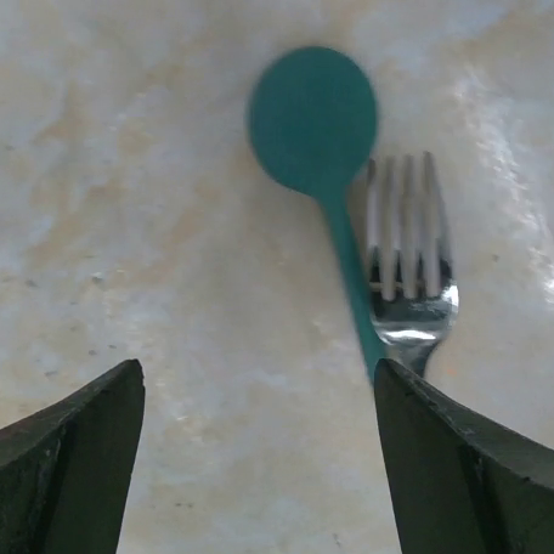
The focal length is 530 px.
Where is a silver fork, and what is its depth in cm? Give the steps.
Location: (413, 288)
Opposite edges: (368, 269), (451, 261)
Size in the image = sqrt((451 - 368)**2 + (269 - 261)**2) = 83 px
Physical size ~ 2.8 cm
Depth = focal length * physical size / size in the image = 530 * 2.8 / 83 = 17.9 cm
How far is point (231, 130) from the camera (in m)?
0.180
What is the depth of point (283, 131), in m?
0.176
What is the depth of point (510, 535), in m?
0.065
